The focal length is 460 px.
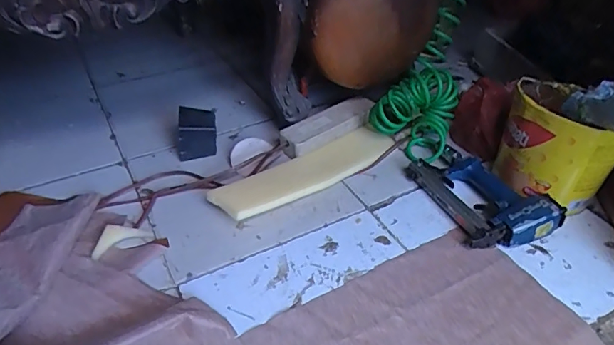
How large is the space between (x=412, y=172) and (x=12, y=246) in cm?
57.4

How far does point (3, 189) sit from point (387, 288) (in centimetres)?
61.3

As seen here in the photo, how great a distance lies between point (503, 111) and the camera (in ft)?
2.30

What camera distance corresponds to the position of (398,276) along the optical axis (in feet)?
1.97

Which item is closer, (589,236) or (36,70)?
(589,236)

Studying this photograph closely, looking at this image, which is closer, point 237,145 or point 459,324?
point 459,324

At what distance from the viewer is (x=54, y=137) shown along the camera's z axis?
82.3cm

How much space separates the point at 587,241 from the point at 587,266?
0.153 feet

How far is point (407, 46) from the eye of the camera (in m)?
0.75

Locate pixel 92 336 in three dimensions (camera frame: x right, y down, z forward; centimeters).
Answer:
(-24.3, 18.6, 51.9)

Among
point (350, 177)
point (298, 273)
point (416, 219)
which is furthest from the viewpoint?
point (350, 177)

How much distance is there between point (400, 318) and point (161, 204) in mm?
387

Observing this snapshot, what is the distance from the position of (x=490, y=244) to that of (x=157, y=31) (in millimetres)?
690

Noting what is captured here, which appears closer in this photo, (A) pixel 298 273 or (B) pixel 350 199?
(A) pixel 298 273

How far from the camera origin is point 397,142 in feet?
2.61

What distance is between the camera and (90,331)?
1.731 feet

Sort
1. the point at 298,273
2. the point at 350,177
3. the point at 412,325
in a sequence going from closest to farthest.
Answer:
the point at 412,325, the point at 298,273, the point at 350,177

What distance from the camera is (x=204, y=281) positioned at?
590 mm

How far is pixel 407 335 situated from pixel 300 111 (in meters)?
0.41

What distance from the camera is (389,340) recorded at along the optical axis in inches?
20.70

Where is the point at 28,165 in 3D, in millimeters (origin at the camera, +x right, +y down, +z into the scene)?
(-473, -11, 774)

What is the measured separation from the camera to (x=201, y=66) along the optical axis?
1023mm

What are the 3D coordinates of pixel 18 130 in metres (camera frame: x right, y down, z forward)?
(-0.523, -0.076, 0.829)
